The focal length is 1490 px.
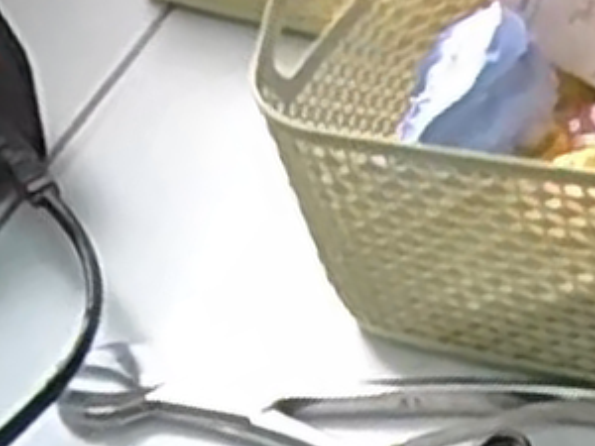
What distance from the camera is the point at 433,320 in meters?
0.395

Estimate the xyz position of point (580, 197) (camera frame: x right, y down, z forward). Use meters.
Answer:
(0.065, -0.006, 0.341)

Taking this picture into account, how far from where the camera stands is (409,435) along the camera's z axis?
39.1 cm

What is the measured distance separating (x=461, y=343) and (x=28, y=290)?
0.502 feet

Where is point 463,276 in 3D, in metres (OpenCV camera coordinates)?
(0.043, 0.014, 0.380)

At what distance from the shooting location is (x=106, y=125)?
0.537 metres

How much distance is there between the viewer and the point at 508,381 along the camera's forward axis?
39.1cm

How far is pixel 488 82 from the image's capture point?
40.3cm

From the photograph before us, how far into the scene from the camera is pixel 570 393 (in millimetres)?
384

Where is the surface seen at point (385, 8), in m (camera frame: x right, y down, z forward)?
(0.027, -0.065, 0.451)

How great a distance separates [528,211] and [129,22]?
1.076 feet

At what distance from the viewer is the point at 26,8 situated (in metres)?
0.639

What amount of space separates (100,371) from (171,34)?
0.609 ft

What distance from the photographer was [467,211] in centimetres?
36.1

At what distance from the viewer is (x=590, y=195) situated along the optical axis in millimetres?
339
